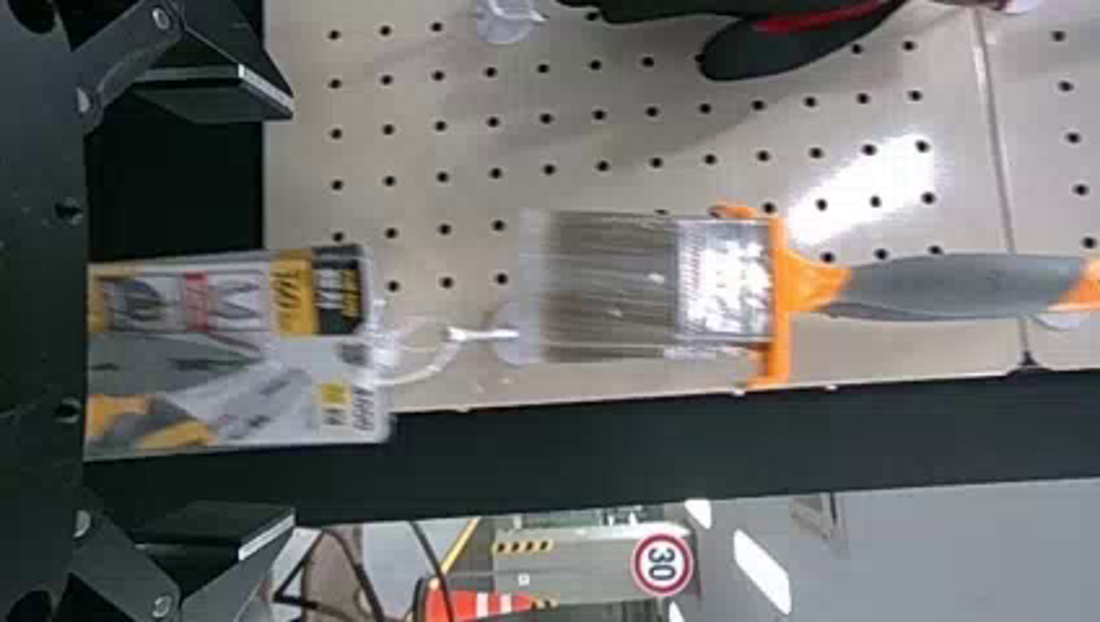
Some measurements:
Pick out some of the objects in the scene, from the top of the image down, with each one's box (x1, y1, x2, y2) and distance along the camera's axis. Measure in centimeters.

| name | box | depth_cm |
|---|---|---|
| orange and gray paintbrush | [516, 207, 1100, 386] | 20.6 |
| packaged tool set | [86, 246, 392, 459] | 20.9 |
| clear suction cup hook | [490, 303, 540, 365] | 29.6 |
| clear suction cup hook | [1033, 314, 1095, 332] | 29.4 |

